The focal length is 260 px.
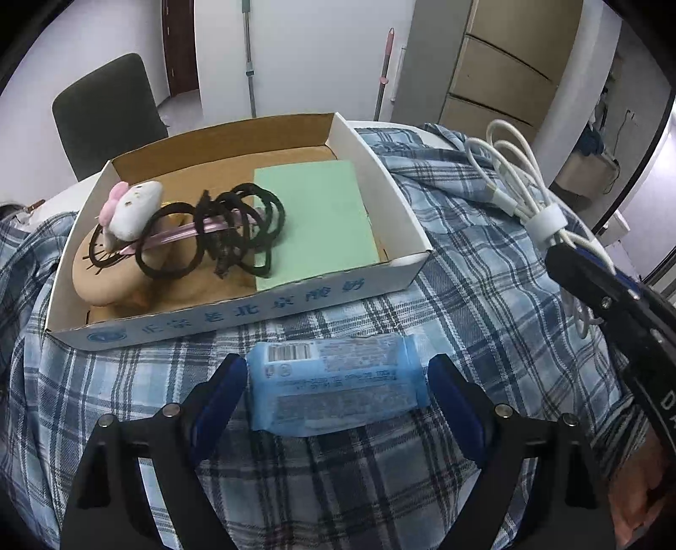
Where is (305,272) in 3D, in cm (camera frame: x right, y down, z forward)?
(-1.7, -0.7, 13.8)

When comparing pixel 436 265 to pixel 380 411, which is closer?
pixel 380 411

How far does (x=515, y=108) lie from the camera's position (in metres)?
0.656

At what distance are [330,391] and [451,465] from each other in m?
0.086

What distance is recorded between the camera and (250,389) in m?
0.108

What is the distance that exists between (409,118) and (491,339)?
1175 mm

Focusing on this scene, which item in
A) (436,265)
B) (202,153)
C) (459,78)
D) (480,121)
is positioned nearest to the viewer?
(436,265)

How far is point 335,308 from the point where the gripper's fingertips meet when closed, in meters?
0.034

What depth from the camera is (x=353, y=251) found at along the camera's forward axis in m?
0.147

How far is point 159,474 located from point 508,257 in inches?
10.44

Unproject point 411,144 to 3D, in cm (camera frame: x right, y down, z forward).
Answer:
(9.2, -17.5, 28.1)

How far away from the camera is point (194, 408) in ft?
0.226

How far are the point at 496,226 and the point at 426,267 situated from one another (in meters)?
0.112

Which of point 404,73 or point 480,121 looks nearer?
point 480,121

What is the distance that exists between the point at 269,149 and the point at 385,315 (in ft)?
0.654

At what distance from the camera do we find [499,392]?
13.3cm

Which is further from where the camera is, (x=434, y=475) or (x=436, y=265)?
(x=436, y=265)

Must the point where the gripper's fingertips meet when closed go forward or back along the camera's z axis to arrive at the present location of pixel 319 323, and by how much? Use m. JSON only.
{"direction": "forward", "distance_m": 0.021}

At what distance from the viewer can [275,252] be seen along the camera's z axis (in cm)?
14.1

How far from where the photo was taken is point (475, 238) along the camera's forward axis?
0.204m

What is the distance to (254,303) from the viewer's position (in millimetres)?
119

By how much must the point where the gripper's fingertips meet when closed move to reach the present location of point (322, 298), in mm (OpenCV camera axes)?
(-8, -27, 10)

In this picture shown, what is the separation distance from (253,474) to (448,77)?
3.492 ft

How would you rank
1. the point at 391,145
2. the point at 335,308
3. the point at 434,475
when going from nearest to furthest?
1. the point at 434,475
2. the point at 335,308
3. the point at 391,145

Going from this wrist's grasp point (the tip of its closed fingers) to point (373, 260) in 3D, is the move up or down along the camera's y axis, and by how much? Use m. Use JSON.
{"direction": "up", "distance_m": 0.049}

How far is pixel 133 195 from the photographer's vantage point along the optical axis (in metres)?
0.104

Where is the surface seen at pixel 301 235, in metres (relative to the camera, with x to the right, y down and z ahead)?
(-0.021, -0.029, 0.148)
